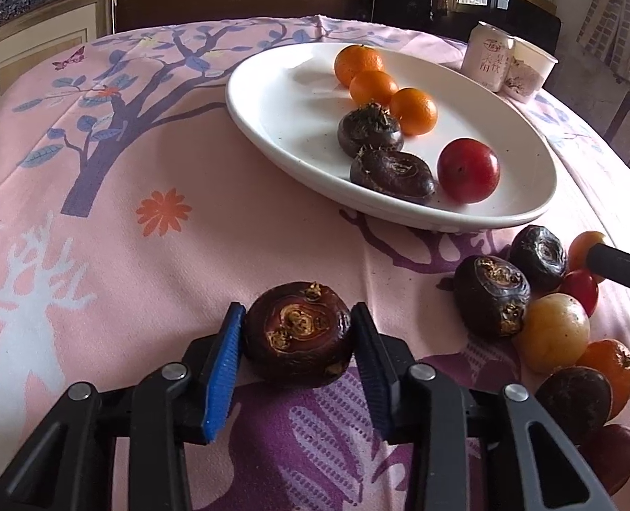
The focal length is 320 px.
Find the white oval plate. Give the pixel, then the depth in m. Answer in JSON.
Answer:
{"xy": [281, 119], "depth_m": 0.213}

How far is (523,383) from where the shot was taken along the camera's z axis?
126mm

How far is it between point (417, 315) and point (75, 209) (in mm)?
199

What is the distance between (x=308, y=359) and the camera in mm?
104

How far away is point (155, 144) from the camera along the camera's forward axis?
0.195 metres

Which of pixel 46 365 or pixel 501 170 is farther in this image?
pixel 501 170

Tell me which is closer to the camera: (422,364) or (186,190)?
(422,364)

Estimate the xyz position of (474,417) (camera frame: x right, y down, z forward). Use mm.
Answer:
(41, 42, 68)

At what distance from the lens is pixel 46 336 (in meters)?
0.108

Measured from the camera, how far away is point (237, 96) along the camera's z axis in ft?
0.587

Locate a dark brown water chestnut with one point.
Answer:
(299,339)

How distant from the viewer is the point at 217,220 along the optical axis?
0.162 m

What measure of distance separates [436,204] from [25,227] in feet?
0.828

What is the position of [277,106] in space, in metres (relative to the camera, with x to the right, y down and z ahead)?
(-0.027, -0.112, 0.222)

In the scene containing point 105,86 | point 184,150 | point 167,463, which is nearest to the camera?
point 167,463

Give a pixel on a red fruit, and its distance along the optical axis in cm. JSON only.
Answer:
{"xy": [467, 170], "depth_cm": 15.9}

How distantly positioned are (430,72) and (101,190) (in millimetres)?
317

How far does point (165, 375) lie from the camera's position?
74 millimetres

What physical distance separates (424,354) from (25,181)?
27.5cm

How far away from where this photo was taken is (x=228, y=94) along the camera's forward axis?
17.5 centimetres
